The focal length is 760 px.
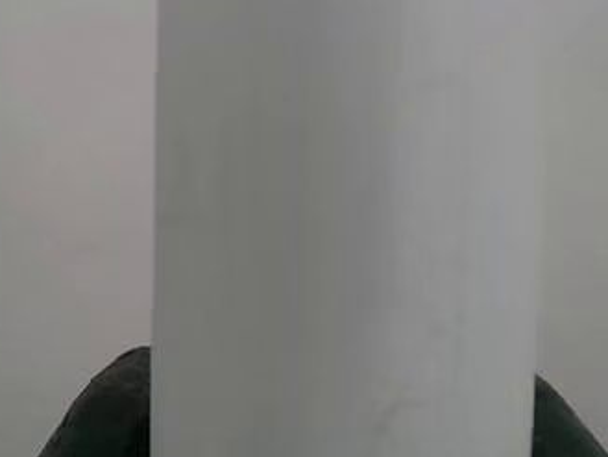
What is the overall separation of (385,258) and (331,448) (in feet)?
0.049

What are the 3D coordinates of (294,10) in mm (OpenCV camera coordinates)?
(-1, -17, 63)

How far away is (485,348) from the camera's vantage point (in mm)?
62

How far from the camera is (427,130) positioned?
0.201 ft

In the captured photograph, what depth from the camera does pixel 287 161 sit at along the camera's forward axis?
6.0cm

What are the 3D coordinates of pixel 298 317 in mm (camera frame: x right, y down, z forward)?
(0, 7, 58)

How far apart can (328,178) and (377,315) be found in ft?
0.037

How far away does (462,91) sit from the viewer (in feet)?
0.207

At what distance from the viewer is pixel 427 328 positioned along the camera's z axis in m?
0.059

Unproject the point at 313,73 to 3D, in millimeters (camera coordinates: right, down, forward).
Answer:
(1, -12, 61)

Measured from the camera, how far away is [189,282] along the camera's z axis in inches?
2.41

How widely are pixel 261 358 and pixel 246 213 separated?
0.037 ft

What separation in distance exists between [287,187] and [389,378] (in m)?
0.017

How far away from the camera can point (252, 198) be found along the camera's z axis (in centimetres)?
6.0

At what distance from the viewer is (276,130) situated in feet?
0.200

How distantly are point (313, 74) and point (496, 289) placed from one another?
0.023m

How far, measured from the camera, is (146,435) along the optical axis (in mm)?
70

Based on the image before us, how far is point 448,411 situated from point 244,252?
20 mm
